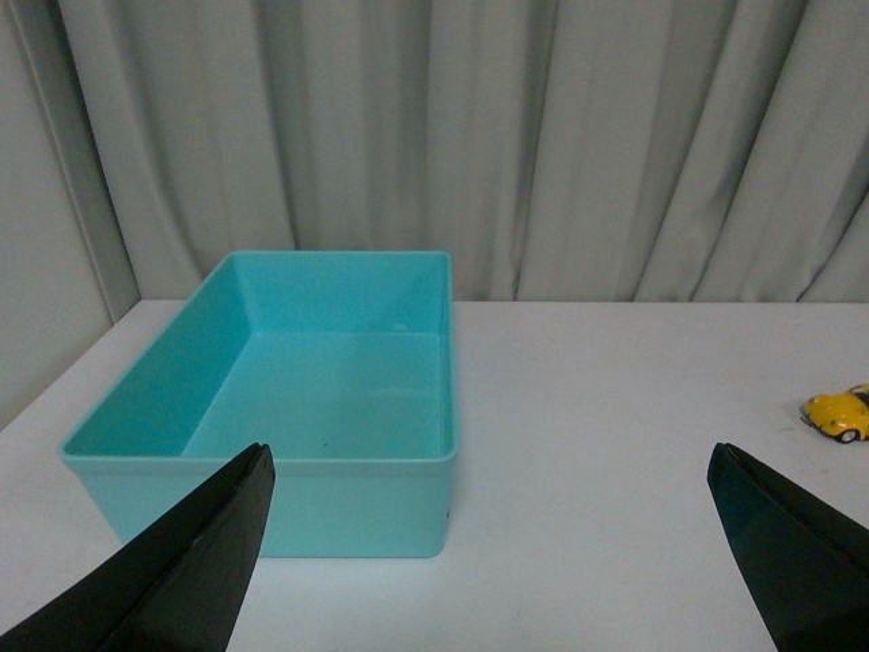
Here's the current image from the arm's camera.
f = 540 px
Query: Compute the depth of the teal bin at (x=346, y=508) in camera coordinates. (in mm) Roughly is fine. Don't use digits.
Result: three hundred thirty-one millimetres
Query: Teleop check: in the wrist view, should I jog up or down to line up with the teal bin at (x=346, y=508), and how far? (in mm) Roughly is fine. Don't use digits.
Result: down: one hundred eighty-eight millimetres
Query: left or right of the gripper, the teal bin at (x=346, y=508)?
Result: left
